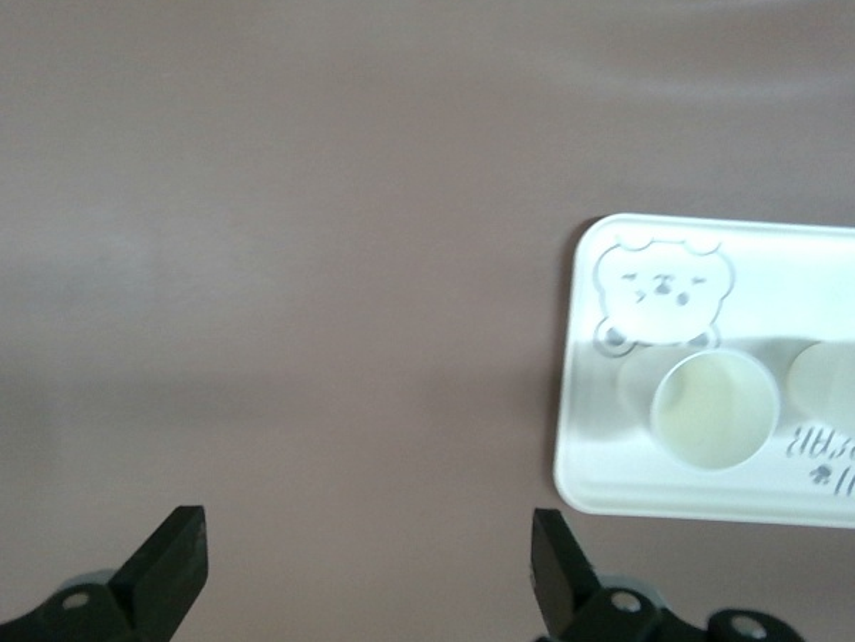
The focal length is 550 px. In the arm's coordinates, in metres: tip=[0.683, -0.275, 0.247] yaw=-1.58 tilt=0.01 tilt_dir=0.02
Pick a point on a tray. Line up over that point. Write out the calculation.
Tray: pixel (764, 290)
Going straight down, the gripper lands at: (390, 384)
Error right in the image ≈ 0.276 m
Error up in the image ≈ 0.066 m
Image right, in the arm's axes = (cos(yaw), sin(yaw)) = (cos(-1.58), sin(-1.58)) = (-0.009, -1.000)
Image up, in the arm's axes = (-sin(yaw), cos(yaw)) = (1.000, -0.009)
Move = error right × image right + error up × image up = 0.276 × (-0.009, -1.000) + 0.066 × (1.000, -0.009) = (0.064, -0.277) m
New position = tip + move = (0.683, -0.275) + (0.064, -0.277) = (0.747, -0.552) m
Length of the move = √(0.064² + (-0.277)²) = 0.284 m
Lined up before moving (within 0.02 m)? 0.284 ≥ 0.02, so no
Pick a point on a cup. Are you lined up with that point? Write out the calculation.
Cup: pixel (710, 404)
Going straight down, the gripper lands at: (390, 384)
Error right in the image ≈ 0.227 m
Error up in the image ≈ -0.015 m
Image right, in the arm's axes = (cos(yaw), sin(yaw)) = (cos(-1.58), sin(-1.58)) = (-0.009, -1.000)
Image up, in the arm's axes = (-sin(yaw), cos(yaw)) = (1.000, -0.009)
Move = error right × image right + error up × image up = 0.227 × (-0.009, -1.000) + (-0.015) × (1.000, -0.009) = (-0.017, -0.227) m
New position = tip + move = (0.683, -0.275) + (-0.017, -0.227) = (0.666, -0.502) m
Length of the move = √((-0.017)² + (-0.227)²) = 0.228 m
Lined up (within 0.02 m)? 0.228 ≥ 0.02, so no
